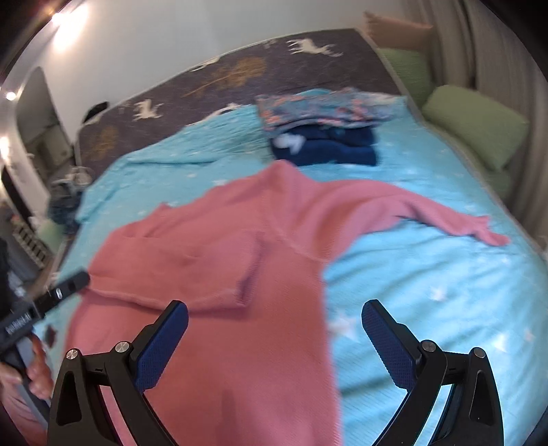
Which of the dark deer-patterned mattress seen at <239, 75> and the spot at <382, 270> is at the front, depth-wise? spot at <382, 270>
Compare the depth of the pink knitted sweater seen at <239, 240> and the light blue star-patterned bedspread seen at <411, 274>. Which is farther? pink knitted sweater
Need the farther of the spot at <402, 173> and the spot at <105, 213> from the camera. spot at <105, 213>
